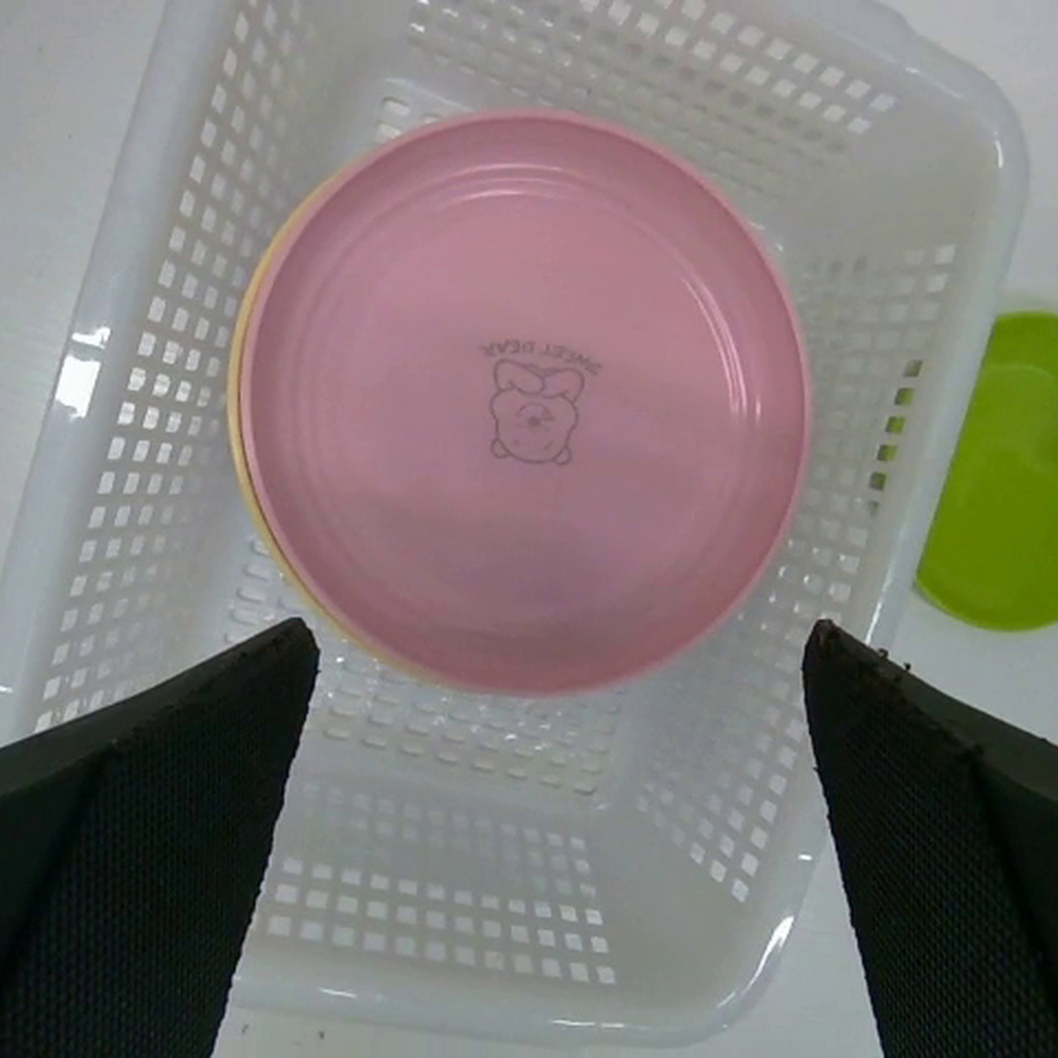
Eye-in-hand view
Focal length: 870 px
which farther the plastic bin at x=918, y=221 vs the orange-yellow plate at x=236, y=395 = plastic bin
the pink plate at x=523, y=397 width, estimated (inches) = 8
distance from camera to the pink plate at x=523, y=397 (inches) = 12
